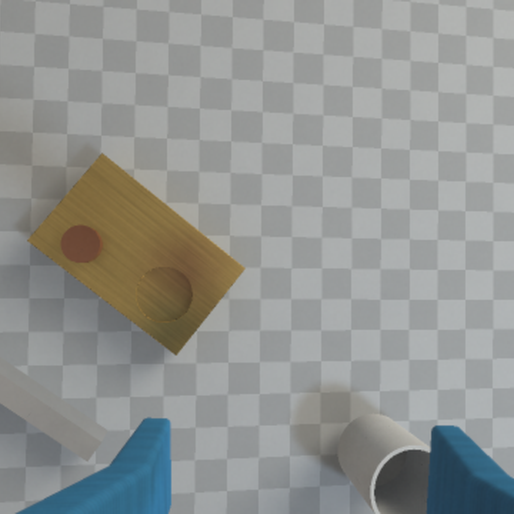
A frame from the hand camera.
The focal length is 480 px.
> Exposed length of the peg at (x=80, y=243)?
~0.8 centimetres
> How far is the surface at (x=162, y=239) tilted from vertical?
~90 degrees
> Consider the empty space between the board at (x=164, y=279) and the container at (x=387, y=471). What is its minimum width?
~10.7 centimetres
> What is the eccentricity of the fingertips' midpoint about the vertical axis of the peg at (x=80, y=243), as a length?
~10.0 centimetres
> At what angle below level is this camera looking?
~82 degrees
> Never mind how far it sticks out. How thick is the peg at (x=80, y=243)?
~1.9 centimetres
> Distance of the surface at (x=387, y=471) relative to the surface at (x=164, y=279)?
~17.2 centimetres
